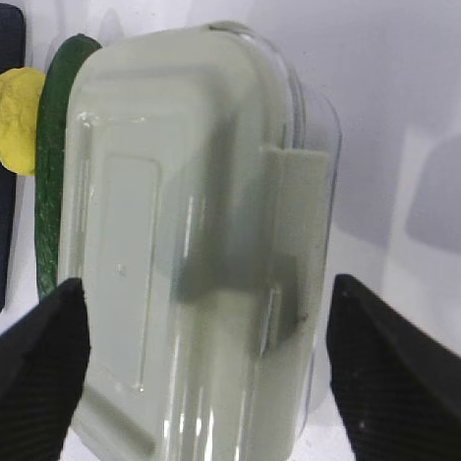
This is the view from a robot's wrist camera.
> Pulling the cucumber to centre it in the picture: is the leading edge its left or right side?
right
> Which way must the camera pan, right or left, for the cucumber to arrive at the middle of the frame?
left
